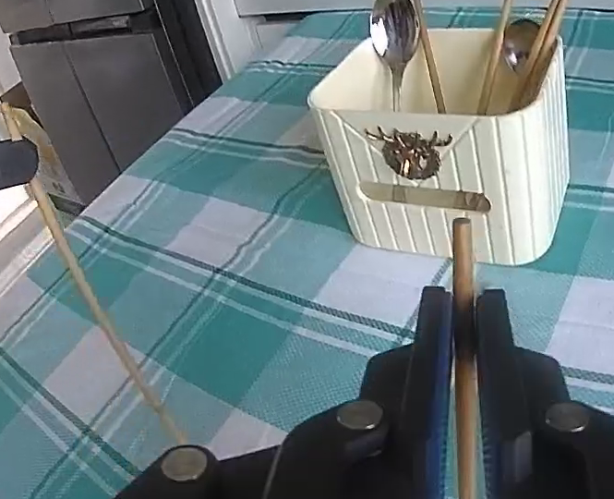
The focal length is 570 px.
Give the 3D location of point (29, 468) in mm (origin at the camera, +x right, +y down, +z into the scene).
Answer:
(-223, 172, 379)

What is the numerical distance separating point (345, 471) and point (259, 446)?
0.945ft

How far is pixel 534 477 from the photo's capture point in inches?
2.97

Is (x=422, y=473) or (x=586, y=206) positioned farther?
(x=586, y=206)

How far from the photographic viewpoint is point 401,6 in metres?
0.410

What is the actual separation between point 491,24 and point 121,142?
1.058m

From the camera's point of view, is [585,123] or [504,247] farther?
[585,123]

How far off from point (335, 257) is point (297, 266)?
3.1 centimetres

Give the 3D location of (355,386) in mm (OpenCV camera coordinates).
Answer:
(28, 88, 356)

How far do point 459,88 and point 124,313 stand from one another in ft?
1.119

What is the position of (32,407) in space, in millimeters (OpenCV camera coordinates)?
(-236, 137, 426)

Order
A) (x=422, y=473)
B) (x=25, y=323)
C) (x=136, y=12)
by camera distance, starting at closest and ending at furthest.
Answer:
(x=422, y=473), (x=25, y=323), (x=136, y=12)

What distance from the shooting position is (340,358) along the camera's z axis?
377mm

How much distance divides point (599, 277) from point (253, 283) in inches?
10.32

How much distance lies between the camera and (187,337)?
43.5cm

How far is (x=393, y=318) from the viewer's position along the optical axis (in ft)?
1.272

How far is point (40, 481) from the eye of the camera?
36.8 centimetres

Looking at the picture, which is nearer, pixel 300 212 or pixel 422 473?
pixel 422 473

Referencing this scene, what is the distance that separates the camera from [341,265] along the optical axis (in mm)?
440

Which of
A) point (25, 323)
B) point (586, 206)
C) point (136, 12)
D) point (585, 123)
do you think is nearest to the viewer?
point (586, 206)

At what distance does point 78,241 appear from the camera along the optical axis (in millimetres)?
584

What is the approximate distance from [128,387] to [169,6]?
0.772 m

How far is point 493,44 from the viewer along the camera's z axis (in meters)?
0.386
